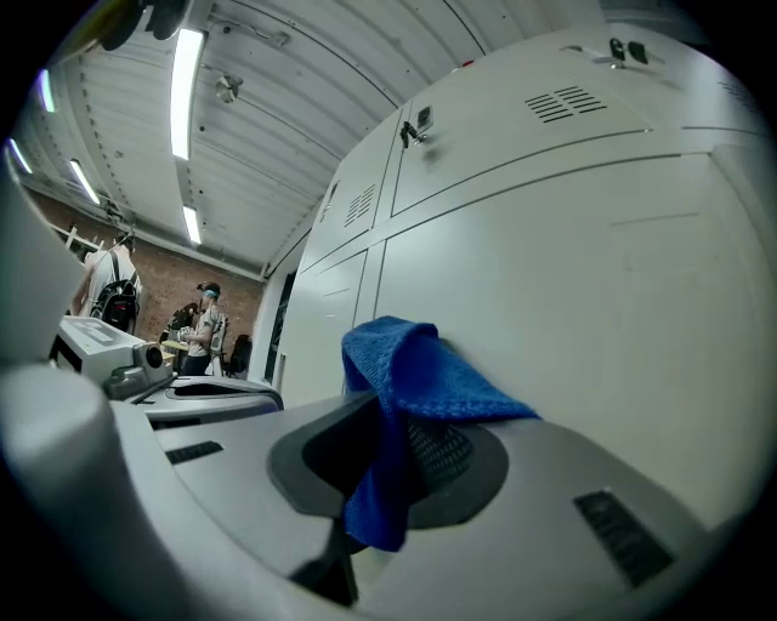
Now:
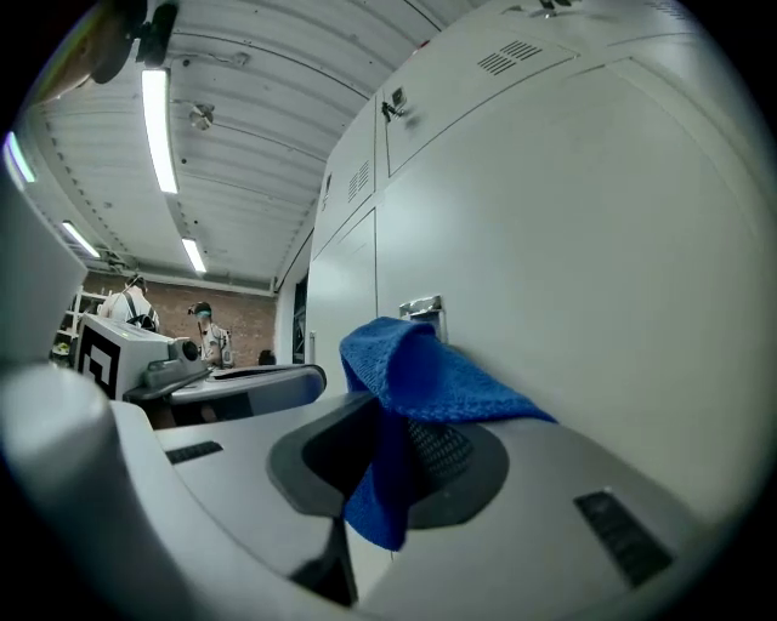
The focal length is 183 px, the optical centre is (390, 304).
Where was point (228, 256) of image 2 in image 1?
[226, 232]
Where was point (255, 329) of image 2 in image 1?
[237, 311]
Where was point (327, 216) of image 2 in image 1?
[321, 231]
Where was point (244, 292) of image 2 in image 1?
[234, 272]
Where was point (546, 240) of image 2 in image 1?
[545, 396]
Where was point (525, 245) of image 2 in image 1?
[519, 391]
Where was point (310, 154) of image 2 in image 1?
[327, 150]
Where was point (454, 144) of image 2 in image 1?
[474, 207]
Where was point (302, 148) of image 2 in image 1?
[321, 142]
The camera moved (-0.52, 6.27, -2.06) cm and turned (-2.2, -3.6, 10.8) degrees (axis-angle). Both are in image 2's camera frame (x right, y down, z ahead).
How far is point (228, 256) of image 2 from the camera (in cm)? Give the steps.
Match in image 1: (226, 232)
Lens distortion: too large to triangulate
Depth ≈ 298.5 cm
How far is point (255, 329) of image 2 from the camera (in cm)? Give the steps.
Match in image 1: (237, 311)
Lens distortion: too large to triangulate
Depth ≈ 386.6 cm
